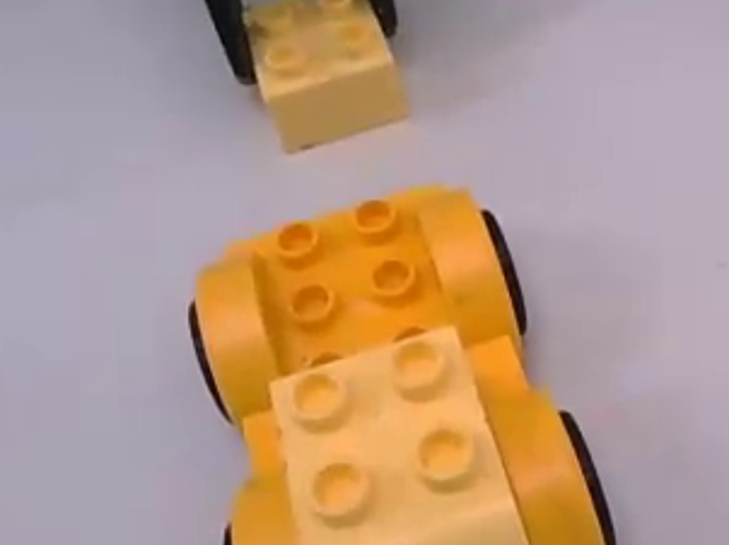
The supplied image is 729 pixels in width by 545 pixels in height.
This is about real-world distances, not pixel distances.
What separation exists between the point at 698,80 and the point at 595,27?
0.109 ft

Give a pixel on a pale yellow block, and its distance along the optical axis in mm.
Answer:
(421, 531), 135 mm

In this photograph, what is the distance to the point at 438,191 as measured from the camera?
19.0 centimetres

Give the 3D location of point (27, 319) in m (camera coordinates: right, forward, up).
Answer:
(-0.075, 0.226, -0.011)

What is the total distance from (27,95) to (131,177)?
50 mm

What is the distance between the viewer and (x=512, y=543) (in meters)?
0.134

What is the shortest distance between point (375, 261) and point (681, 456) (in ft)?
0.228

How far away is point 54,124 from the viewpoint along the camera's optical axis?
0.867ft

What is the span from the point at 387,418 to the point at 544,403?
2.7 centimetres

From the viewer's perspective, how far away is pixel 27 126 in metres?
0.266

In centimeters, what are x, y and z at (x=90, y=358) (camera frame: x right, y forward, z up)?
(-5.9, 21.6, -1.9)

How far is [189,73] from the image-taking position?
26.6 centimetres

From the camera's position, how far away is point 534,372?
7.45 inches

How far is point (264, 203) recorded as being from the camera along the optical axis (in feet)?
0.759

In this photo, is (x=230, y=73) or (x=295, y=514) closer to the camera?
(x=295, y=514)

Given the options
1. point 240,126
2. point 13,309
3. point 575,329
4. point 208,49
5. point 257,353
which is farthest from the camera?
point 208,49

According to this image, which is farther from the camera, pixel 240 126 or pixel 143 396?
pixel 240 126

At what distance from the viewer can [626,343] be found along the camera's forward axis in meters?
0.188
